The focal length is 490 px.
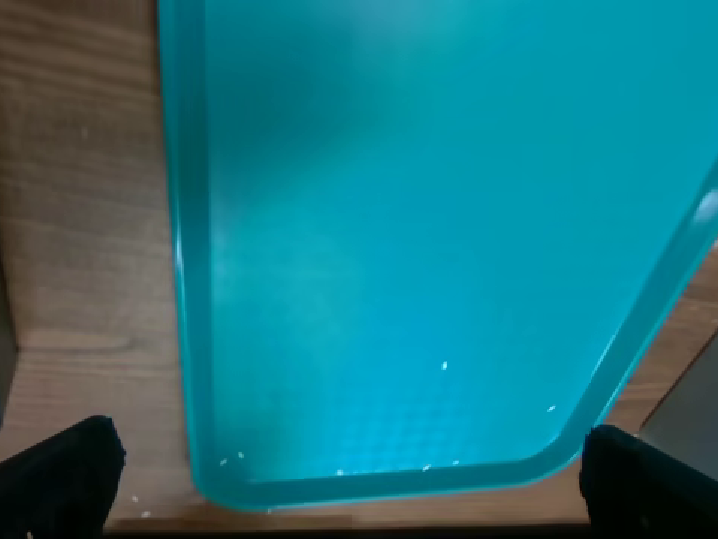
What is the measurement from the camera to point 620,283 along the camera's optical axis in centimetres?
31.5

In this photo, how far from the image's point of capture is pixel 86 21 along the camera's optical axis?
0.185m

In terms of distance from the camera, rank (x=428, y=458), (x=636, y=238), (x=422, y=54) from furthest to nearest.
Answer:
(x=428, y=458) > (x=636, y=238) > (x=422, y=54)

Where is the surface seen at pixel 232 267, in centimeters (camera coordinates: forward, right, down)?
(25.5, -6.7, -0.1)

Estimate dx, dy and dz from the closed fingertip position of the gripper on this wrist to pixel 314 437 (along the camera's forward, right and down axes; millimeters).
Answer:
(250, -29, 86)

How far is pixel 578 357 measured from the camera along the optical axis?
349 millimetres

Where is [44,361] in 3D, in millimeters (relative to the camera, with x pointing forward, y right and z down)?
(269, -177, 52)

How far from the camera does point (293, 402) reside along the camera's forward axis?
320 millimetres

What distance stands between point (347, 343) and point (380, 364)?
0.030 meters

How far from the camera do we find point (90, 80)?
196 mm

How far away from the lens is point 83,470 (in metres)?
0.081

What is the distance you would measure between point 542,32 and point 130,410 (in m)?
0.310

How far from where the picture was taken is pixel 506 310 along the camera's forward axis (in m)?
0.309

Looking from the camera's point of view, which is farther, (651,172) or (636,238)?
(636,238)

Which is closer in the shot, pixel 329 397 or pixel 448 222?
pixel 448 222

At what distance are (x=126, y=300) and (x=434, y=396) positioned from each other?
0.689ft

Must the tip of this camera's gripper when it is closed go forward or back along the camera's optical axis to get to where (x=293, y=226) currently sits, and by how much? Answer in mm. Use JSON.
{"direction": "forward", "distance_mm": 153}

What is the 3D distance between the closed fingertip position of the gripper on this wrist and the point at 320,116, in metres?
0.162

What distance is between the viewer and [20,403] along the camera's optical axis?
0.283m

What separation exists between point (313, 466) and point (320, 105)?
26.6 centimetres

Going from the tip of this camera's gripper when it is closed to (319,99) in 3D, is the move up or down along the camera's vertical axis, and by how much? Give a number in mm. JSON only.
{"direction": "up", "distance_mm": 109}

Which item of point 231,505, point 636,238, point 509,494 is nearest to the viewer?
point 636,238

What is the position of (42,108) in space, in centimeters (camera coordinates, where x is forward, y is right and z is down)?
(19.8, -13.1, -6.7)

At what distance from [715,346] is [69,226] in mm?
436

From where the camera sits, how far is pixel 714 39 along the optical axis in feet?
0.765

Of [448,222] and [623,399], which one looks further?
[623,399]

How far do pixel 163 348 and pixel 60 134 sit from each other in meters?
0.128
